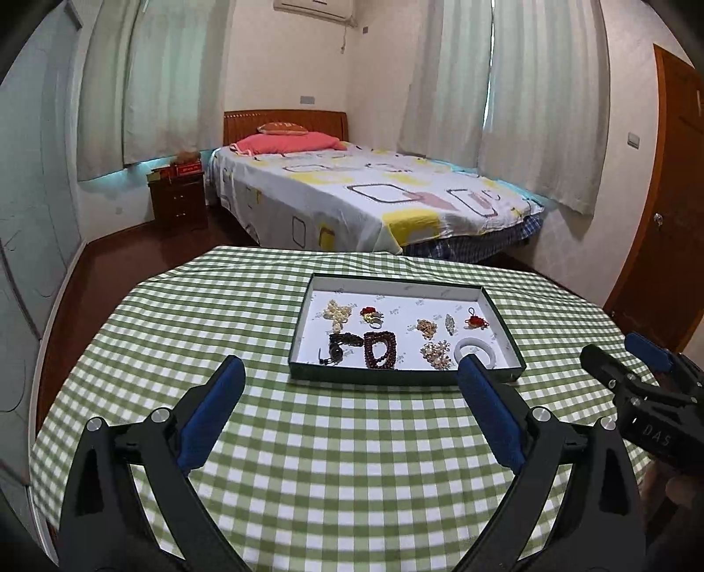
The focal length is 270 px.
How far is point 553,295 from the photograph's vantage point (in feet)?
1.928

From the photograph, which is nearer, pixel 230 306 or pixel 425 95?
pixel 230 306

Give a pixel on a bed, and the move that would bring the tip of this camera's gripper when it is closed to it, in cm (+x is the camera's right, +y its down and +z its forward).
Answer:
(365, 203), offset (3.9, -26.5, 62.4)

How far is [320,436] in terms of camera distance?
264mm

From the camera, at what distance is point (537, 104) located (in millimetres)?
1112

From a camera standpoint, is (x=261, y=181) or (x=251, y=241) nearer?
(x=261, y=181)

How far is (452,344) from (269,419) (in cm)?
28.8

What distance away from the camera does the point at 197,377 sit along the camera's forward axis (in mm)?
305

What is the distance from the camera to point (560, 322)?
46.0 centimetres

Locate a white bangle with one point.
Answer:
[478,350]

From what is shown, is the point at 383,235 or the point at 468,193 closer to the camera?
the point at 383,235

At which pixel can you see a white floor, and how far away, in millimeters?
(460, 305), 485 millimeters

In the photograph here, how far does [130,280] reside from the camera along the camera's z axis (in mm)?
1279

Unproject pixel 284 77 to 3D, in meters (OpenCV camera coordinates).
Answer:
(-0.654, -2.004, 2.015)

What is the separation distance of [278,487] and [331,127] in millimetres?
3016

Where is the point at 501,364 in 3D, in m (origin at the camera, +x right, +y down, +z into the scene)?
(0.232, 0.126, 0.363)

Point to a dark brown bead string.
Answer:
(341,341)

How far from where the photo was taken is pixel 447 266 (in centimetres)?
65.9

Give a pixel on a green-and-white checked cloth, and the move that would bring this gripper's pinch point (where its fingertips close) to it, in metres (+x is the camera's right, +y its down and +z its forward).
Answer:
[335,462], offset (-0.018, 0.152, 0.107)

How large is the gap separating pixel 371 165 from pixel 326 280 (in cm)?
118.0

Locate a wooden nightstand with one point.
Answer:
(178, 198)

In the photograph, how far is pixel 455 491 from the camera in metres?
0.206

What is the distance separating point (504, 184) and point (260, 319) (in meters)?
1.806
